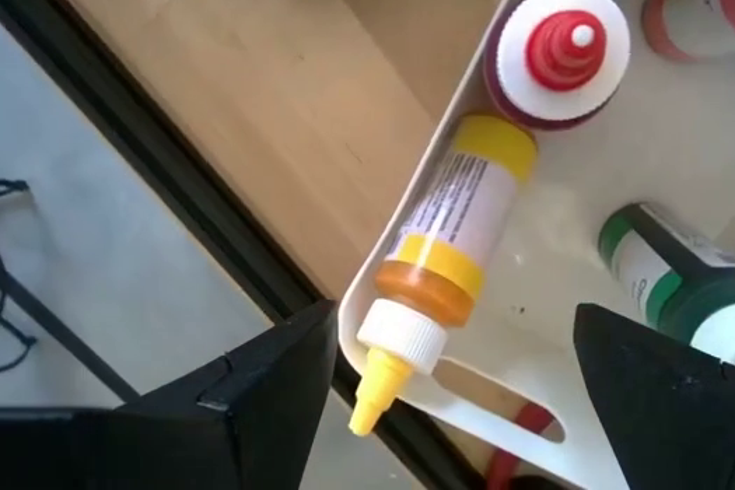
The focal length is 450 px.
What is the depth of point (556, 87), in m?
0.09
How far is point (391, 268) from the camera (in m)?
0.14
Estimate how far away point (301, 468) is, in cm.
8.5
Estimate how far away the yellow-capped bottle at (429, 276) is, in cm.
14.4
